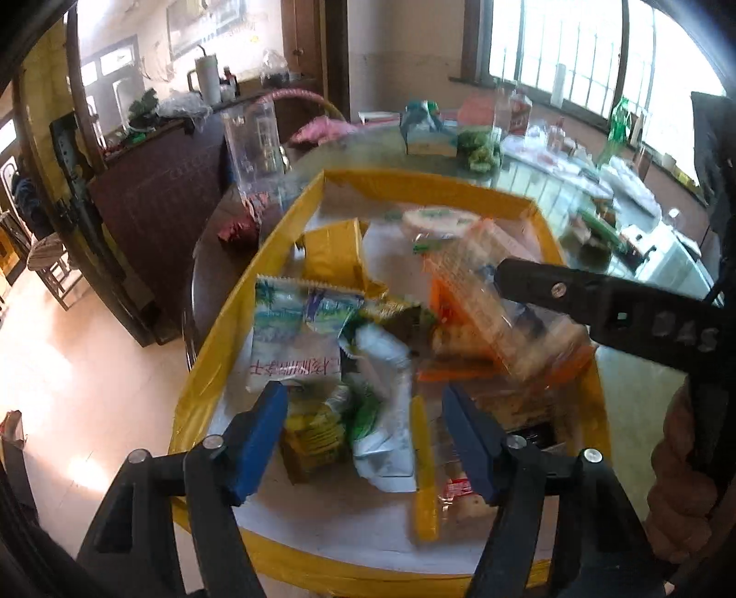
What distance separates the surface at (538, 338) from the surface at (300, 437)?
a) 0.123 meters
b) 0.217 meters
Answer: a) 0.123 meters
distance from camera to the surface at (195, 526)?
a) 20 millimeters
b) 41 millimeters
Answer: b) 41 millimeters
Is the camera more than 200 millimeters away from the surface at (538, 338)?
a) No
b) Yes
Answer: a) No
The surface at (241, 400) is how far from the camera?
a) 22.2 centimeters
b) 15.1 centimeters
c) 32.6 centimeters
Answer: b) 15.1 centimeters
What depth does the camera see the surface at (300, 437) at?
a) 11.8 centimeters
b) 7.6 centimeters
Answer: a) 11.8 centimeters
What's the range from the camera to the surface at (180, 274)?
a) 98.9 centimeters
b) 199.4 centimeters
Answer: a) 98.9 centimeters
